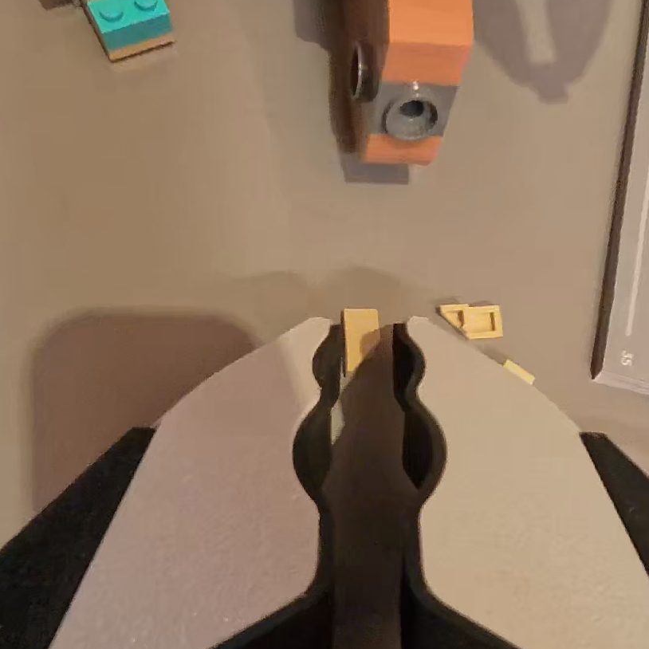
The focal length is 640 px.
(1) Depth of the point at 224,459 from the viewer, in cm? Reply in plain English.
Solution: The point at 224,459 has a depth from the camera of 9.0 cm.
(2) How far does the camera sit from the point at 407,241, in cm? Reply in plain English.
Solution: The distance from the camera to the point at 407,241 is 16.0 cm.
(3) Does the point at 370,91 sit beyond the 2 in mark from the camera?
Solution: Yes.
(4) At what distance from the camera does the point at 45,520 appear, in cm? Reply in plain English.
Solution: Seen from the camera, the point at 45,520 lies at a depth of 8.1 cm.
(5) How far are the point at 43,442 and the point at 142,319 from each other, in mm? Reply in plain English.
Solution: The Euclidean distance from the point at 43,442 to the point at 142,319 measures 33 mm.
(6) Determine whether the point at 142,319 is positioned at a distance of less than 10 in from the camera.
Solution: Yes.
